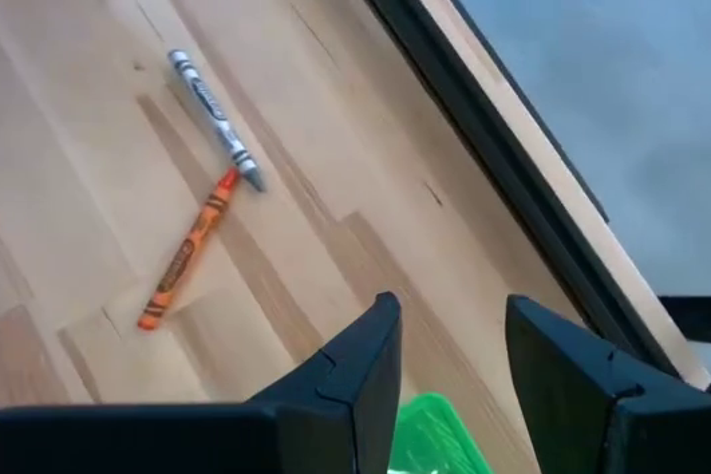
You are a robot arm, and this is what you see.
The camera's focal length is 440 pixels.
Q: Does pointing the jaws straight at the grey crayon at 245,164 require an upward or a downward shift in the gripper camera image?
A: In the wrist camera frame, the gripper points at the grey crayon at 245,164 by going up.
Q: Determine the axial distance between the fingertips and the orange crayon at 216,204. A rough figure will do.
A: The forward distance from the fingertips along the approach axis to the orange crayon at 216,204 is 0.12 metres.
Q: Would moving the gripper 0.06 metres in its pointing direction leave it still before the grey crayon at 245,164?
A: yes
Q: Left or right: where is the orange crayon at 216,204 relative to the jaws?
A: For alignment with the orange crayon at 216,204, the direction of travel is left.
